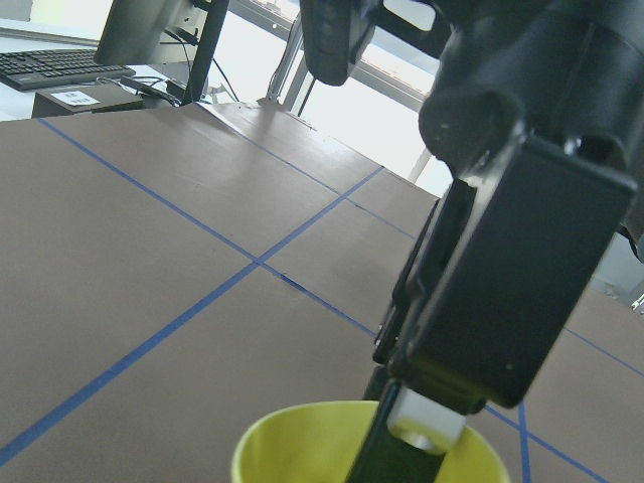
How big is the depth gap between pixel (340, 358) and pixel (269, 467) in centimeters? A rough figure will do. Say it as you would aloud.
forty centimetres

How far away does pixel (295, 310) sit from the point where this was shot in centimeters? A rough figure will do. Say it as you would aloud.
fifty-eight centimetres

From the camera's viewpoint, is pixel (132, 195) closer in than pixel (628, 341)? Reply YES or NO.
YES

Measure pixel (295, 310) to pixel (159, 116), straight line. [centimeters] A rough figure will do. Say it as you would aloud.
fifty-four centimetres

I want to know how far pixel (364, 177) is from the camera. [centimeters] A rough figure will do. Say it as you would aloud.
one hundred seventeen centimetres

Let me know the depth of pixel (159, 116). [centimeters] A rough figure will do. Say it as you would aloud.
ninety centimetres

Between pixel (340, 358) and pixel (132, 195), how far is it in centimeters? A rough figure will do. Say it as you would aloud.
thirty-five centimetres

